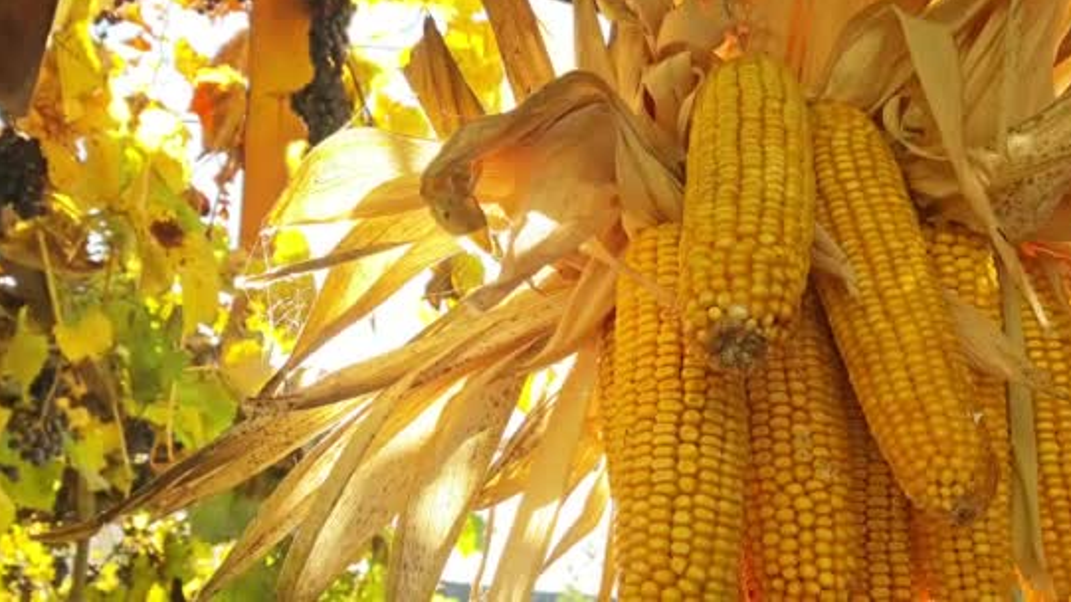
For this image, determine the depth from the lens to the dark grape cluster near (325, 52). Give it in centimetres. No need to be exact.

Roughly 178 centimetres from the viewpoint.

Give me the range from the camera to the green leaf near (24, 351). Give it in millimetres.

The camera is 2290 millimetres from the green leaf near (24, 351).

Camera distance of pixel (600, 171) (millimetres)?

1253 millimetres, roughly.

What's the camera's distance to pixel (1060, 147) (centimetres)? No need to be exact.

121 centimetres or so.

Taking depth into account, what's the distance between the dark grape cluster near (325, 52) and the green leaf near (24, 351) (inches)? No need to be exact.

approx 27 inches

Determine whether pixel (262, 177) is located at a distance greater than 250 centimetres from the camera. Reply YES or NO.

NO

